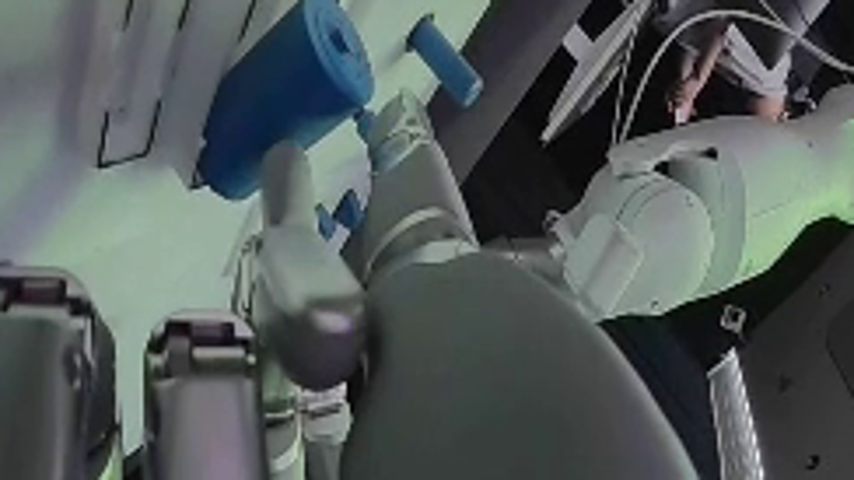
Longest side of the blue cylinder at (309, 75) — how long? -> 0.057 m
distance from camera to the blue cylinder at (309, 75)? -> 0.117 m
